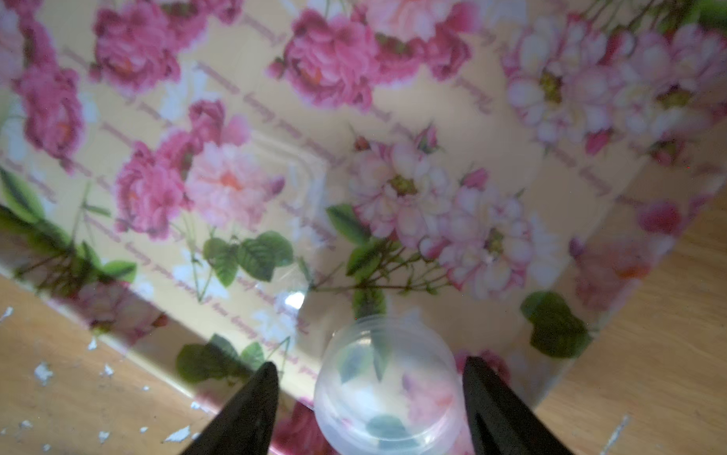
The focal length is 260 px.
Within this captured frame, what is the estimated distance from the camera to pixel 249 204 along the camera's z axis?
0.326ft

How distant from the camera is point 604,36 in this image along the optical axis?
79 mm

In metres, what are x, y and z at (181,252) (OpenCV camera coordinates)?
(-0.072, 0.009, 0.106)

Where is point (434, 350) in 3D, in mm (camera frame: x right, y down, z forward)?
(27, 43, 99)

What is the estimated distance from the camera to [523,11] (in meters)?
0.080

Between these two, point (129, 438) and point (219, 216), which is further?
point (129, 438)

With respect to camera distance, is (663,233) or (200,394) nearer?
(663,233)

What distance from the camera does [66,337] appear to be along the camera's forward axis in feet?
0.404

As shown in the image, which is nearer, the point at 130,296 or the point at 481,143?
the point at 481,143

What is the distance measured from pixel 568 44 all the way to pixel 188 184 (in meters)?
0.137

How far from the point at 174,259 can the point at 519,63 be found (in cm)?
14.1

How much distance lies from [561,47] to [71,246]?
0.195 m

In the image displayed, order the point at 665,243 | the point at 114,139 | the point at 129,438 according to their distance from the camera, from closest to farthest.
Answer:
the point at 665,243 < the point at 114,139 < the point at 129,438

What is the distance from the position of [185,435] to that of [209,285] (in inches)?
2.94

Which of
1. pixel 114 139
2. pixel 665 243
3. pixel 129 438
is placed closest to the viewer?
pixel 665 243

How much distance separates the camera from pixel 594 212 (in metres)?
0.088

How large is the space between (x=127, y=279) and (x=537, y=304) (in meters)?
0.162

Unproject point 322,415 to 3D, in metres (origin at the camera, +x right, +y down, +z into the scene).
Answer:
(-0.015, 0.066, 0.101)

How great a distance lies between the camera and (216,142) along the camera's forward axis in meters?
0.097

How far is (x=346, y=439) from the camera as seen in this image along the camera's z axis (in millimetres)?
100

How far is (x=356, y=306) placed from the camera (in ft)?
0.335

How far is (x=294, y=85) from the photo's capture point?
9.1 centimetres

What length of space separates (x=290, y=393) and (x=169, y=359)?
49 mm
